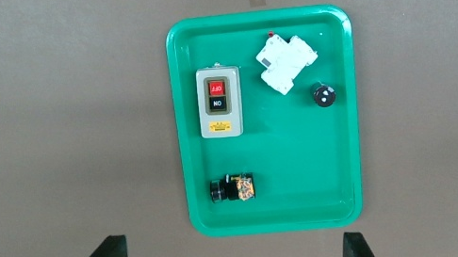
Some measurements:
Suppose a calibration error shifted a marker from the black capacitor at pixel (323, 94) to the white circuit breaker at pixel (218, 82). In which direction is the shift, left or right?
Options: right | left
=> left
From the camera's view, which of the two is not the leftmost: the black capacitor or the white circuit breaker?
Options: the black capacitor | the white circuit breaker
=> the black capacitor
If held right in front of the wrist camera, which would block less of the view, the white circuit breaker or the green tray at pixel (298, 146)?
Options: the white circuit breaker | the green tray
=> the white circuit breaker
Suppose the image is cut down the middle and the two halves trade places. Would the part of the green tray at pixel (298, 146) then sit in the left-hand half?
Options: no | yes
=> yes
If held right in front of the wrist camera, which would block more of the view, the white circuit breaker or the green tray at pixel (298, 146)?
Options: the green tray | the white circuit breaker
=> the green tray
